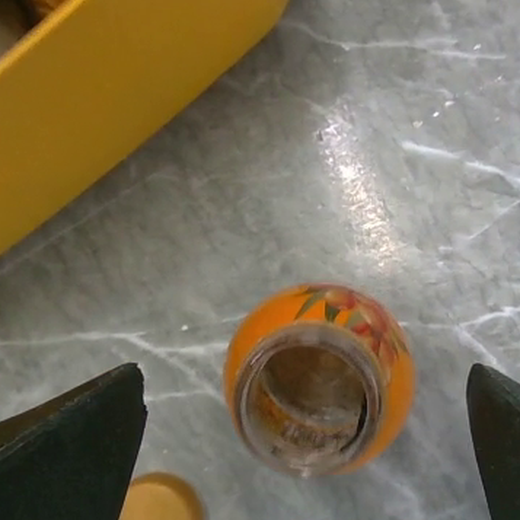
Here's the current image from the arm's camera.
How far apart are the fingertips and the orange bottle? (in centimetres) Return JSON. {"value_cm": 0.5}
